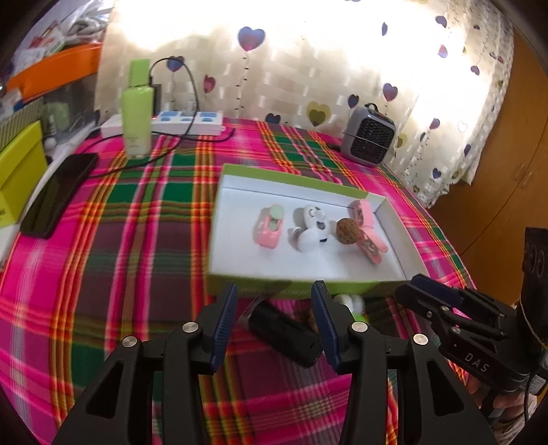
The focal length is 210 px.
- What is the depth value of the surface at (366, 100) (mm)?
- Roughly 498 millimetres.
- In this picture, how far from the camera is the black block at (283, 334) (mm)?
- Roughly 138 millimetres.
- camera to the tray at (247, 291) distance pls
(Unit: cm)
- Roughly 15.9 centimetres.
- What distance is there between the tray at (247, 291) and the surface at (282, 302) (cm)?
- Roughly 3.6 centimetres.
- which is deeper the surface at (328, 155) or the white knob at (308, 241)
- The surface at (328, 155).
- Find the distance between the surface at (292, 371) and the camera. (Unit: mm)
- Roughly 136 millimetres.
